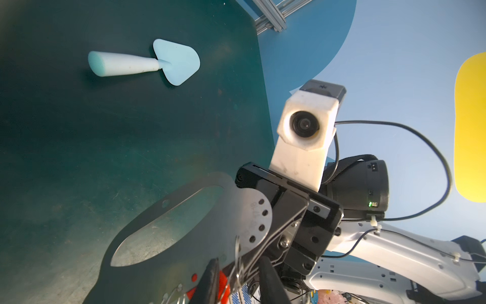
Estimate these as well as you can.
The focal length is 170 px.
[request] Where does the light-blue shovel near (146, 63) sit laterally compared with the fingertips?
a) 14.0 cm to the right
b) 14.0 cm to the left
[reply] b) 14.0 cm to the left
[request] Quick check: fingertips to the light-blue shovel near (146, 63), along the approach axis, how far?
a) 42.4 cm
b) 24.4 cm
[reply] b) 24.4 cm
[request] To aim at the light-blue shovel near (146, 63), must I shift up or down in what my camera sees?
a) up
b) down
[reply] a) up
